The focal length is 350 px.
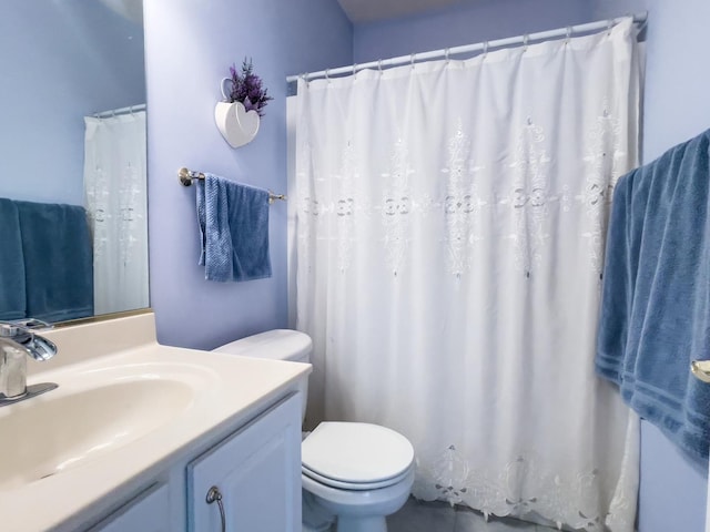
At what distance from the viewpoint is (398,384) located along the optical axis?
5.18 ft

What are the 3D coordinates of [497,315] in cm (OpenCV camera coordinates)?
(59, 20, 143)

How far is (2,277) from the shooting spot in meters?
0.78

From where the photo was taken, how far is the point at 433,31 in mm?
2246

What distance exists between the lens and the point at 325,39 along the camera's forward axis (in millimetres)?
2037

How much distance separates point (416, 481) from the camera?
5.08 feet

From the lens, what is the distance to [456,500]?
149 centimetres

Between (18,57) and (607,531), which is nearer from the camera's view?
(18,57)

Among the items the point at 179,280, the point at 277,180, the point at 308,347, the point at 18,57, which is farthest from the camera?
the point at 277,180

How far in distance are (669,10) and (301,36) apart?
1515mm

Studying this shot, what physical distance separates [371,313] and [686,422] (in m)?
1.07

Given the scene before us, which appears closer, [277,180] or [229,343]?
[229,343]

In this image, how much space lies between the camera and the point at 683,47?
3.23 ft

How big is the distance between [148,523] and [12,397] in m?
0.44

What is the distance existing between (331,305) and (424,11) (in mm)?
2008

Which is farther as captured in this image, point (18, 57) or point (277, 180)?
point (277, 180)

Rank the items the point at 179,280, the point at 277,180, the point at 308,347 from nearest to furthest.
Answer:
the point at 179,280 → the point at 308,347 → the point at 277,180

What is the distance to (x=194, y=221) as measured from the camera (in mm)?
1242

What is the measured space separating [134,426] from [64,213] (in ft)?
1.85

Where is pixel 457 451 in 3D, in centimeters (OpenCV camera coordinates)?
(45, 81, 150)

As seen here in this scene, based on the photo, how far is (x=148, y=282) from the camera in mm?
1088

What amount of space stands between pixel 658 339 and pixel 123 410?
1.37 meters

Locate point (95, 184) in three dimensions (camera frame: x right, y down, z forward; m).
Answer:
(-0.71, -0.22, 0.94)
